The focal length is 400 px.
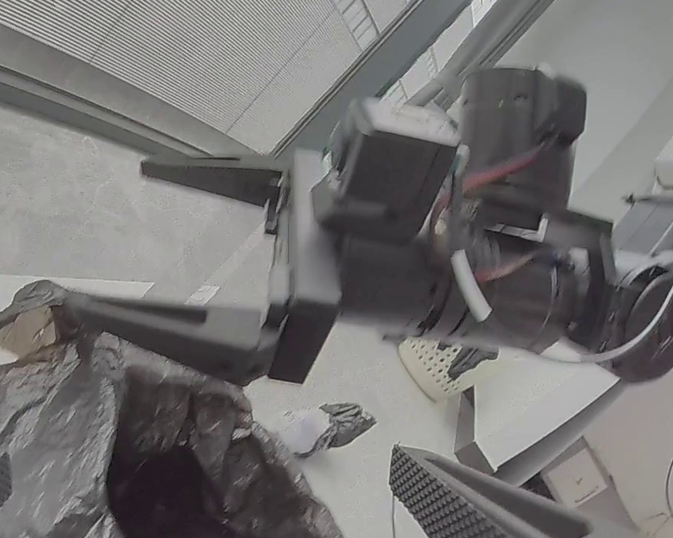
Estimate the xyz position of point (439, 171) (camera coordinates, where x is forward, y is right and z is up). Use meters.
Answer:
(0.138, 0.036, 0.032)

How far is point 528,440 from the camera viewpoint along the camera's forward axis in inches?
53.52

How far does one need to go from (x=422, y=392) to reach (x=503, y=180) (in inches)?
61.37

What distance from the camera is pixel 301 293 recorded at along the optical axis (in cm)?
12.2

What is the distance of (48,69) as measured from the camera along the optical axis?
716mm

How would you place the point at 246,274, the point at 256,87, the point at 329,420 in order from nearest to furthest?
1. the point at 329,420
2. the point at 246,274
3. the point at 256,87

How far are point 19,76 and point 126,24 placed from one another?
0.299 m

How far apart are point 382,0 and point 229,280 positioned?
1281 mm

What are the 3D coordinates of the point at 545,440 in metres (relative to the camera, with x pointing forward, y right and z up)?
(1.421, 0.799, -0.610)

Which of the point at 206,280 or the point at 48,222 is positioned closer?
the point at 48,222

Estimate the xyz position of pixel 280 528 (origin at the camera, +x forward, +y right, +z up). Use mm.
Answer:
(227, -25, -163)

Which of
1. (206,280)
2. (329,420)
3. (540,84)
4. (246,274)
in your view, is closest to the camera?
(540,84)

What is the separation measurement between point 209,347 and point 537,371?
5.648 ft

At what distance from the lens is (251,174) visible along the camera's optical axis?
19.5 cm

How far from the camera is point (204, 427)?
21.9 centimetres

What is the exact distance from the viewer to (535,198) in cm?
17.5

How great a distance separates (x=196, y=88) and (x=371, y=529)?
1.252 m

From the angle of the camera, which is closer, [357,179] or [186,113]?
[357,179]

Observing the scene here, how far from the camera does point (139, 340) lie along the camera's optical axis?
0.400ft

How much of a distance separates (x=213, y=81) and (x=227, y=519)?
1.245m

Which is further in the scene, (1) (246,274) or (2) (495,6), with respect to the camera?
(2) (495,6)

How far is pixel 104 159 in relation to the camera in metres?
0.831

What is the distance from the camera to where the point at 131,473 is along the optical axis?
20.0 centimetres
